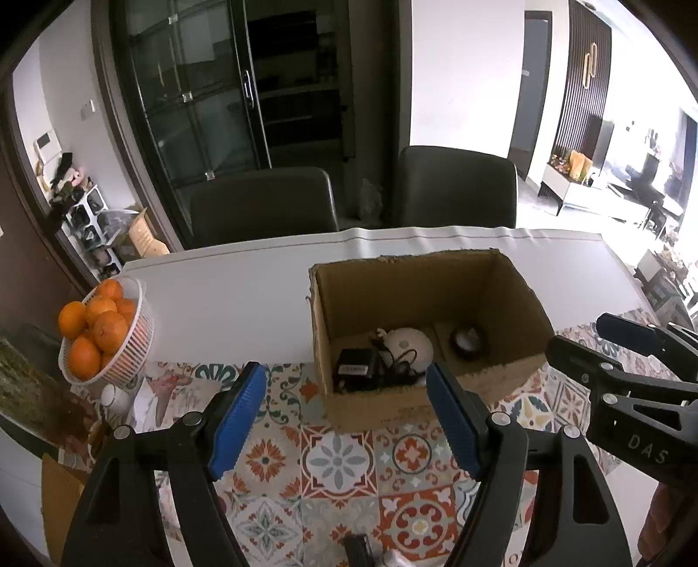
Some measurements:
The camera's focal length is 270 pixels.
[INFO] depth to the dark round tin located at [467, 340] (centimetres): 34.3
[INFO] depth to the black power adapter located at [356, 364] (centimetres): 32.2
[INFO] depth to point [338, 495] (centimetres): 25.7
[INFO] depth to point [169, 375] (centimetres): 32.3
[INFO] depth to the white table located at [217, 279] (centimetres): 49.7
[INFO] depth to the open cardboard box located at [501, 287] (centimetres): 29.9
